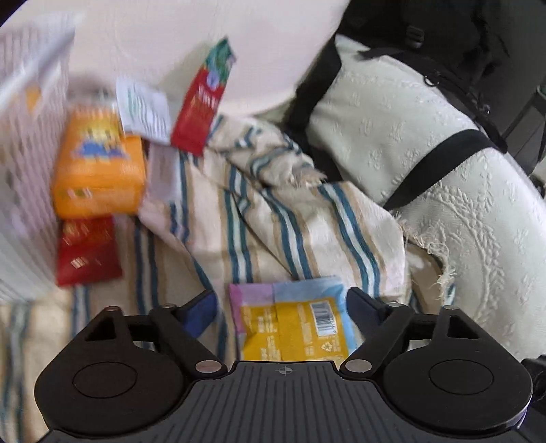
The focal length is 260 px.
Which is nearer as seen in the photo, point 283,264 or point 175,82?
point 283,264

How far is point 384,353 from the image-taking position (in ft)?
0.213

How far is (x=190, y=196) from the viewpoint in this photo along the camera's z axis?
0.246m

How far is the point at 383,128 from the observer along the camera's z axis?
1.164 feet

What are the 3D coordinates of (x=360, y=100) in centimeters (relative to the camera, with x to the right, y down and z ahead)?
(13.0, -22.9, 37.9)

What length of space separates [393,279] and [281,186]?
6.12 inches

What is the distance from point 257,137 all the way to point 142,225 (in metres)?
0.182

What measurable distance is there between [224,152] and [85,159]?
0.556 feet

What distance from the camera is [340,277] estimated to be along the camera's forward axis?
0.226m

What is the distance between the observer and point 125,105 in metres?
0.194

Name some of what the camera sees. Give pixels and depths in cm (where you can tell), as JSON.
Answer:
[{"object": "white basket", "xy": [27, 153]}, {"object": "red sachet", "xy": [87, 252], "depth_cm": 16.3}, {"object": "orange box", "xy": [99, 170], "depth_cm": 15.7}]

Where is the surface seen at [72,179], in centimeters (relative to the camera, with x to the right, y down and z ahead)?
(-16.2, -4.1, 13.9)

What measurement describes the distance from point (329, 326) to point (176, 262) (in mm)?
138

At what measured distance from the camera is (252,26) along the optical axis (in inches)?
11.13

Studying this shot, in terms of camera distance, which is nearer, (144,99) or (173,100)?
(144,99)

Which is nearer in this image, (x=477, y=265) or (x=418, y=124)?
(x=477, y=265)

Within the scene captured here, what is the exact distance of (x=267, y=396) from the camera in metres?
0.050

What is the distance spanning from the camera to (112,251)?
178 millimetres
